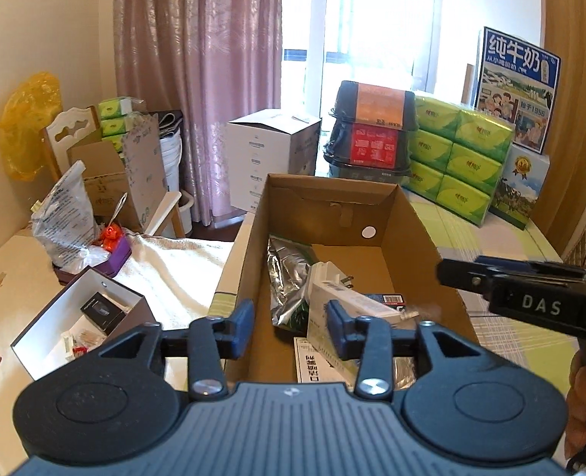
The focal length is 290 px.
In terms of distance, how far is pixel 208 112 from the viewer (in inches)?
54.77

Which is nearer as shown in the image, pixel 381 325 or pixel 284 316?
pixel 381 325

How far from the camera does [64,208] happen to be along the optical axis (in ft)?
2.311

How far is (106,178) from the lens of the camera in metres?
0.852

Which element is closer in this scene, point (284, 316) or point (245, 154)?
point (284, 316)

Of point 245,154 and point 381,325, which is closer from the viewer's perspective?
point 381,325

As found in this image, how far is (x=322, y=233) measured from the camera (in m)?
0.487

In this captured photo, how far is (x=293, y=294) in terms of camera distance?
361 millimetres

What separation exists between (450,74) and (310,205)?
130.1 cm

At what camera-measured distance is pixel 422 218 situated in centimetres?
59.8

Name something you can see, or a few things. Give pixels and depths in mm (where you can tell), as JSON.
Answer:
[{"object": "mauve curtain", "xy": [198, 70], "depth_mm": 1255}, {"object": "silver foil pouch", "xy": [285, 272], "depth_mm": 396}, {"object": "white medicine carton", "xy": [346, 303]}, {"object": "open cardboard box", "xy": [423, 238], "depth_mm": 337}]

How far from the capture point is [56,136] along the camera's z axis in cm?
81.3

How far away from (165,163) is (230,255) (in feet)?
3.478

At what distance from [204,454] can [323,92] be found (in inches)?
68.91

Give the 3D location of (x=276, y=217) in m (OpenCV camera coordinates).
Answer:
(-0.027, -0.034, 0.472)

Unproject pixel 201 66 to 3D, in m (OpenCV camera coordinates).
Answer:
(-0.484, -0.907, 1.245)

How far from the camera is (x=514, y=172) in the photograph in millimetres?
546

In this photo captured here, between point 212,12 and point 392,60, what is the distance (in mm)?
1043
